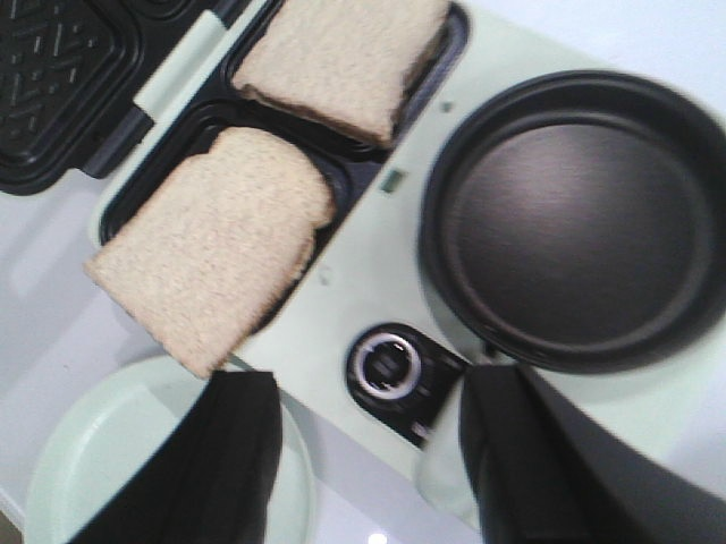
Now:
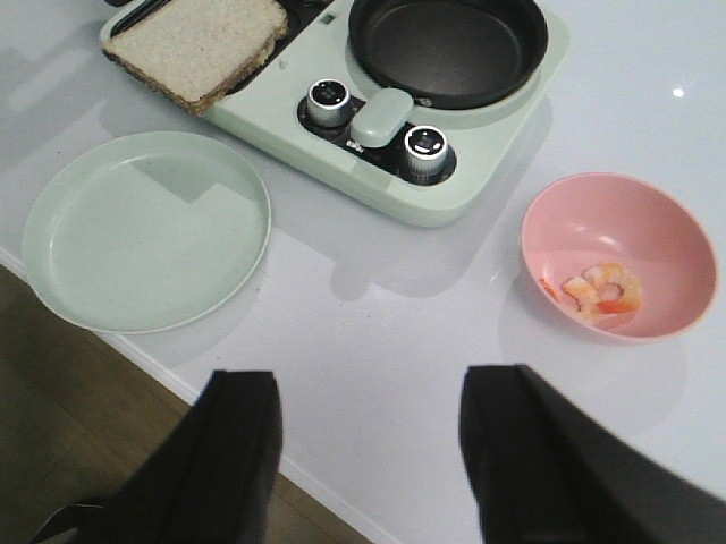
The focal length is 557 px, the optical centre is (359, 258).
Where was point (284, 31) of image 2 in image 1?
[327, 220]
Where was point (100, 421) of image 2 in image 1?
hidden
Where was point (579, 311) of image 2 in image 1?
out of view
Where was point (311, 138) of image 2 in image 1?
[363, 418]
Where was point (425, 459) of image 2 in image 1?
out of view
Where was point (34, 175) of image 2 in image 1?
[43, 395]
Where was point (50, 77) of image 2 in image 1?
[52, 239]
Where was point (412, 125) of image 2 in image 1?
hidden
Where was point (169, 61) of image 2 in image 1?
[170, 293]
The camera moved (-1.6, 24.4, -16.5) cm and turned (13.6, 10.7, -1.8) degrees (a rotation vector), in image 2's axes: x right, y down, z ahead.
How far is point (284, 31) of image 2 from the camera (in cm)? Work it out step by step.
Same point in image 1: (327, 220)
Lens distortion: small
With the camera's turn undone = (327, 220) rotated by (-13.6, -10.7, 1.8) degrees = (218, 352)
Parallax in y = 352 - 31 = 321 px
Pixels from centre = 352 - 258 = 94 px
Depth = (focal length × move down - pixels from centre × move ahead) / parallax = (557 × 24.4 - 94 × (-16.5)) / 321 = (13590.8 - (-1551)) / 321 = 15141.8 / 321 = 47.2 cm
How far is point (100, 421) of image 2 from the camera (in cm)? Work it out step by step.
Same point in image 1: hidden, so can't triangulate
Depth ≈ 111.4 cm
